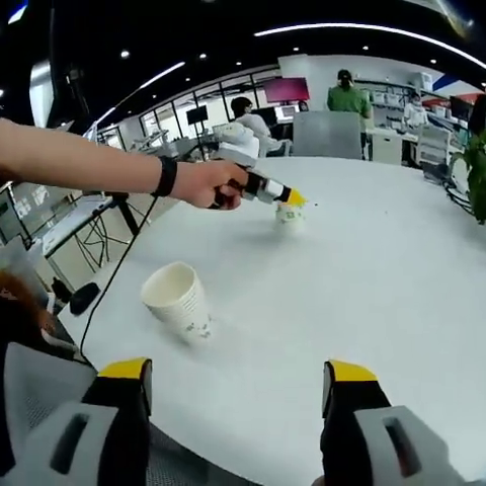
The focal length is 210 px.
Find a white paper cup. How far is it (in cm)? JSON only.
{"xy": [172, 294], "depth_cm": 28.0}
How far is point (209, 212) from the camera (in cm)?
65.6
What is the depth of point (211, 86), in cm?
423.9
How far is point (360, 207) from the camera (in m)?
0.498
